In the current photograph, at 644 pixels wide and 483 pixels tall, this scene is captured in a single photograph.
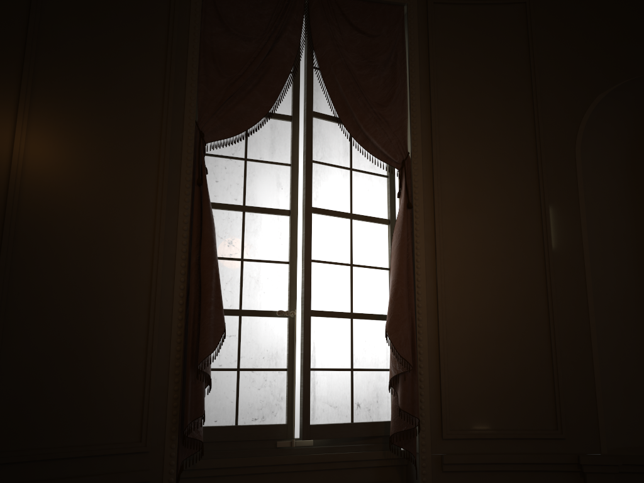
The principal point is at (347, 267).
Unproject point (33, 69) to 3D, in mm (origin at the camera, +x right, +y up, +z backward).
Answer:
(-1447, 909, -2565)

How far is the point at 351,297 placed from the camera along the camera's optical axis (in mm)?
3374

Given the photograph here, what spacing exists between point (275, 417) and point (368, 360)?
2.09 ft

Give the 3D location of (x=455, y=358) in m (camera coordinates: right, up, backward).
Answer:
(0.62, -0.53, -3.24)

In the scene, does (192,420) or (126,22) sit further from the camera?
(126,22)

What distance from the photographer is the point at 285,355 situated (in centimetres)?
324

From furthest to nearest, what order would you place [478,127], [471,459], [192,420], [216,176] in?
[478,127], [216,176], [471,459], [192,420]

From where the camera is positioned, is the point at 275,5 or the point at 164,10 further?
the point at 275,5

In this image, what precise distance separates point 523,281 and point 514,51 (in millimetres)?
1522

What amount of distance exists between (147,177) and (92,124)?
13.7 inches

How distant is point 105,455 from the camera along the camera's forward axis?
2529 millimetres

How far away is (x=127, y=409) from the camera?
8.58ft

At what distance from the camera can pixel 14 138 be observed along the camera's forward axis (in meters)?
2.48

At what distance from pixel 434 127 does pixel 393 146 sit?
0.95 feet

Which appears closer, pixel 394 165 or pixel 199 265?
pixel 199 265

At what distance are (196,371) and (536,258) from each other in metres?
2.06

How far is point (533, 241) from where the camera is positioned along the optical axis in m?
3.38

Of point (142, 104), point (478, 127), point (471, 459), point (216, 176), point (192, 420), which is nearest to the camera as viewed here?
point (192, 420)

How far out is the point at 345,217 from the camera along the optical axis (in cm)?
345

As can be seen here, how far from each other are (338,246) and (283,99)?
3.32 ft

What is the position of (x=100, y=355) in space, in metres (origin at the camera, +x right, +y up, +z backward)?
(-1.15, -0.41, -2.58)

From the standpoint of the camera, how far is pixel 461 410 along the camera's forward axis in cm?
319

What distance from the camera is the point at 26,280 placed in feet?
7.99
